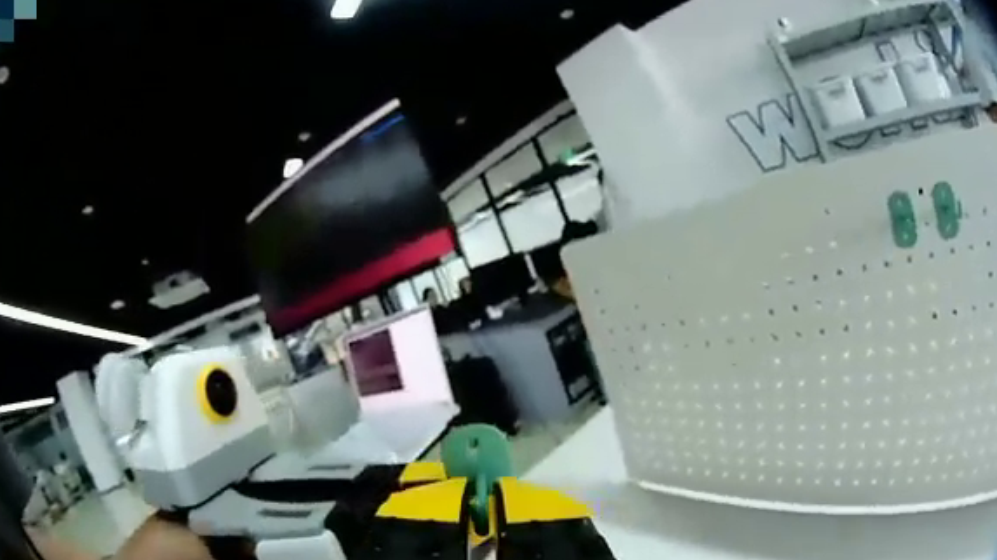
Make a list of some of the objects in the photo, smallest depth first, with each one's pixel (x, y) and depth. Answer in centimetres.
1. large black screen: [364, 216]; 69.7 cm
2. ceiling projector: [181, 287]; 382.6 cm

